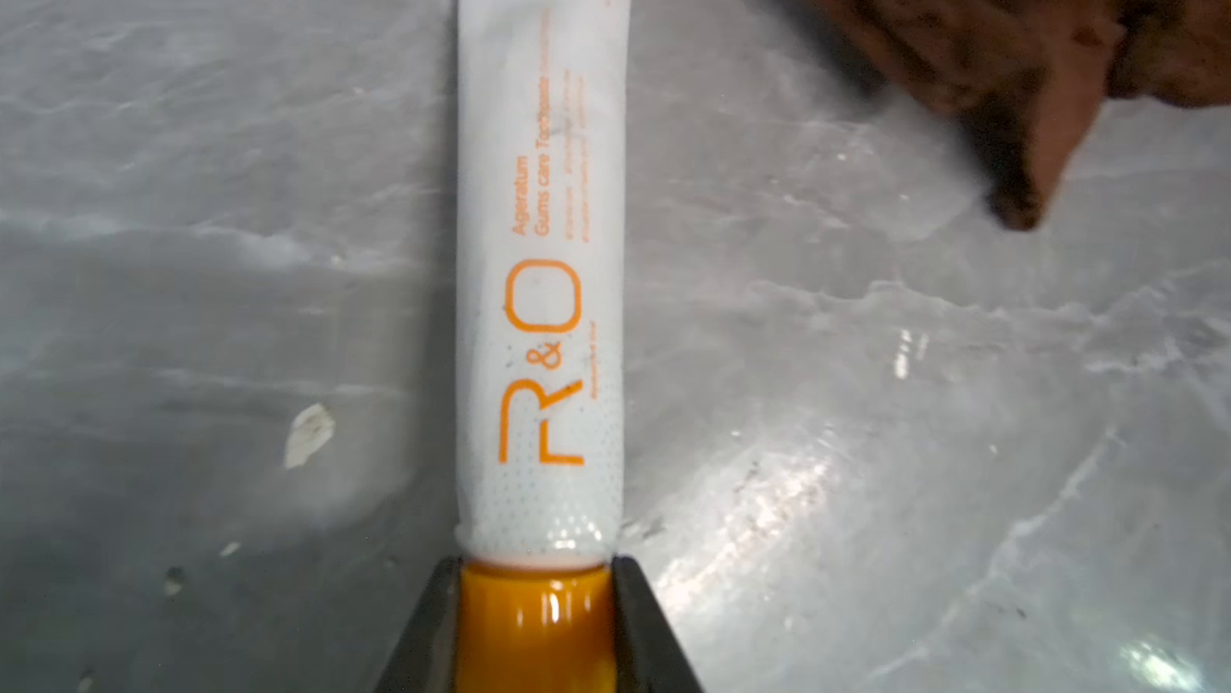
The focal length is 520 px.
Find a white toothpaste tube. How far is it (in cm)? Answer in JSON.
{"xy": [542, 11], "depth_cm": 12.8}
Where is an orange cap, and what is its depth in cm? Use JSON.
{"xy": [536, 656], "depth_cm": 8.1}
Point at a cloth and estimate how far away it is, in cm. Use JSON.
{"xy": [1011, 49], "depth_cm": 11.9}
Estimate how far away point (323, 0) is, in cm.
13.9
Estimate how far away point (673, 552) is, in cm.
11.8
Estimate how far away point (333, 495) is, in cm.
11.3
